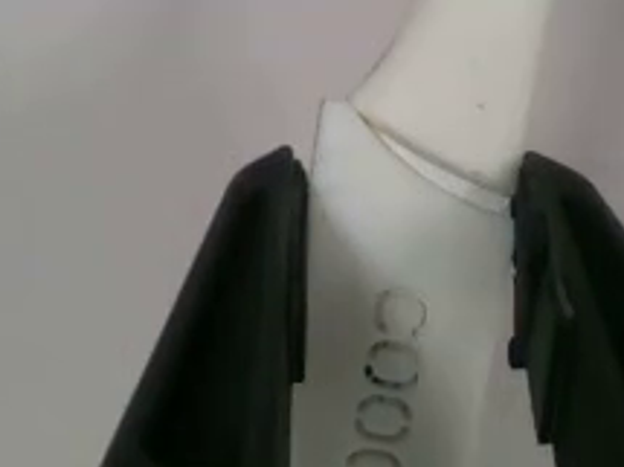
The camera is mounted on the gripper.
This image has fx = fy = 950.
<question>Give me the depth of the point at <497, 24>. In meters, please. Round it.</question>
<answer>Roughly 0.11 meters</answer>
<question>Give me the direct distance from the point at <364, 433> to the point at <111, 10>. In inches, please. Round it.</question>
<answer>Roughly 6 inches</answer>
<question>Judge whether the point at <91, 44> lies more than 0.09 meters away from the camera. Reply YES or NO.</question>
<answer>YES</answer>
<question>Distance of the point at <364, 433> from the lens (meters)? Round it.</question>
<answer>Roughly 0.12 meters</answer>
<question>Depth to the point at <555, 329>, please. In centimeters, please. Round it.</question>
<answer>Roughly 10 centimeters</answer>
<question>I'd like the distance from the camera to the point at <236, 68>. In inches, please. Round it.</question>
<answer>Roughly 9 inches</answer>
